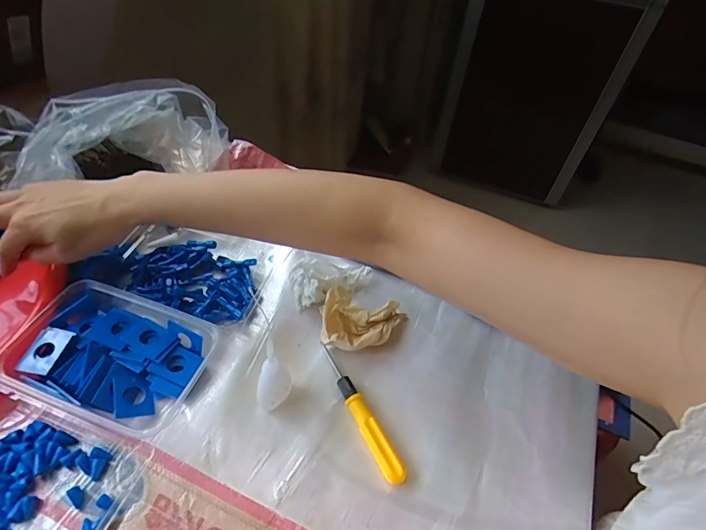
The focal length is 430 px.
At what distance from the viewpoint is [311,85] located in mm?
1416

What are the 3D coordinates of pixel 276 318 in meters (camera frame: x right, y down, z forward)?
(-0.081, 0.056, 0.453)

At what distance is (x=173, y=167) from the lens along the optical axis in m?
0.567

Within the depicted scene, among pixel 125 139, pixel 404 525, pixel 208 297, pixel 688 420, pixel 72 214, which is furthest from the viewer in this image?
pixel 125 139

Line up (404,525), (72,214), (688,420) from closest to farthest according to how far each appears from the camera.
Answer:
(688,420)
(404,525)
(72,214)

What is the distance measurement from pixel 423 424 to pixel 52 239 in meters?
0.377

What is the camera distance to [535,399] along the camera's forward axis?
0.415m

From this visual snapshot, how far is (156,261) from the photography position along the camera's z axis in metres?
0.484

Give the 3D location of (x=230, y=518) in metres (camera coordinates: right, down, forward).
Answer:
(-0.096, 0.198, 0.335)

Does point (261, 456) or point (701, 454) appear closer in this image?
point (701, 454)

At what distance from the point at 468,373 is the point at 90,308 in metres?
0.386

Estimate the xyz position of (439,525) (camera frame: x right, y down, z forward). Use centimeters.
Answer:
(6.9, 20.9, 34.5)

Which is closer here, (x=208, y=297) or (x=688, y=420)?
(x=688, y=420)

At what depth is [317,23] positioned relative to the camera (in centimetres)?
130.3

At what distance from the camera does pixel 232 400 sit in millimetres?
397

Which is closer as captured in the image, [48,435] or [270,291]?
[48,435]

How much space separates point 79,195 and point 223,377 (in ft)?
0.695

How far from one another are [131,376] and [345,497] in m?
0.220

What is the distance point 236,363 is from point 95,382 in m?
0.121

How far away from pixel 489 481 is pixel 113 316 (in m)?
0.383

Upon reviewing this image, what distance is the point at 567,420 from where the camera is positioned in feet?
1.335

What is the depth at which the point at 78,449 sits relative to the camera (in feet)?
1.172

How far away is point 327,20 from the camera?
4.350 ft
